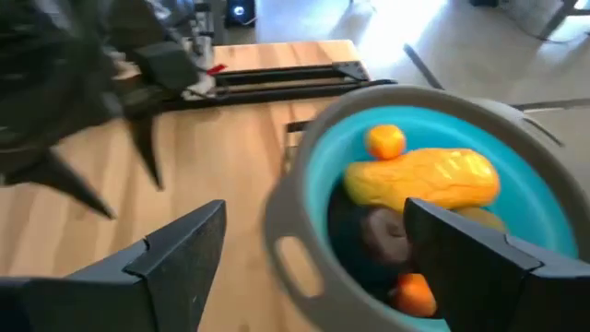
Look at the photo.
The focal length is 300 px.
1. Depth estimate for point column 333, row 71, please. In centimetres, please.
About 60.2 centimetres.
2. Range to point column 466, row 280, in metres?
About 0.075 metres.
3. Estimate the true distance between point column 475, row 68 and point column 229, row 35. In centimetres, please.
About 179.7 centimetres.
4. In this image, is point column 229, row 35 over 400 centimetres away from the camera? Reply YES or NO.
NO.
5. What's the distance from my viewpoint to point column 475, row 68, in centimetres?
About 217.0 centimetres.
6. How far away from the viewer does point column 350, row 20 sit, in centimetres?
About 243.9 centimetres.
